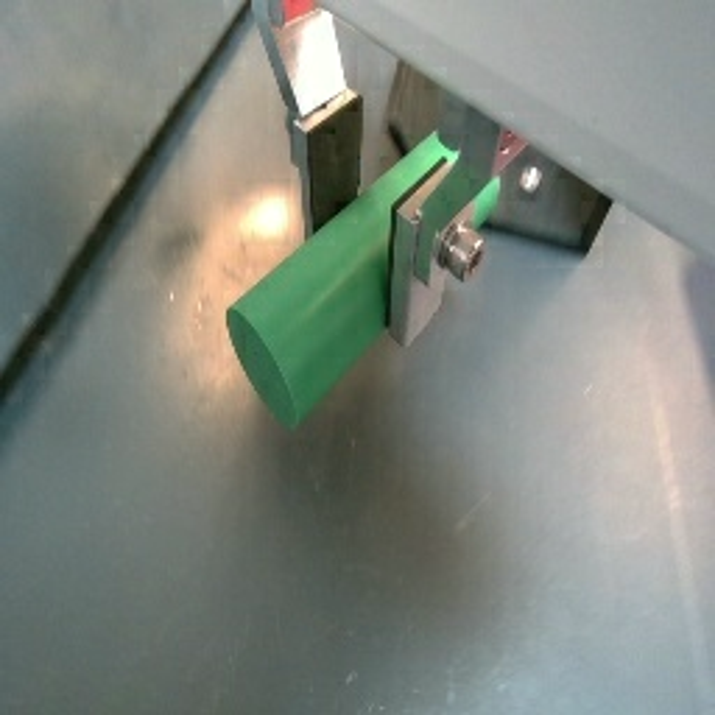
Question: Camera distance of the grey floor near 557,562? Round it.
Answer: About 15 cm from the camera.

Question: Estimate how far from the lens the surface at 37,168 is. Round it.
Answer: Somewhere near 18 cm.

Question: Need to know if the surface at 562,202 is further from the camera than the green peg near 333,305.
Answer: Yep.

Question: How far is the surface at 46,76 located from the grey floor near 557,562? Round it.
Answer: Somewhere around 26 cm.

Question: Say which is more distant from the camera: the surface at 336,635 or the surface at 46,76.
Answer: That's the surface at 46,76.

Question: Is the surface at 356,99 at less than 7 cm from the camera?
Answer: Nope.

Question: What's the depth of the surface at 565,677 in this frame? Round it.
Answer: Somewhere near 13 cm.

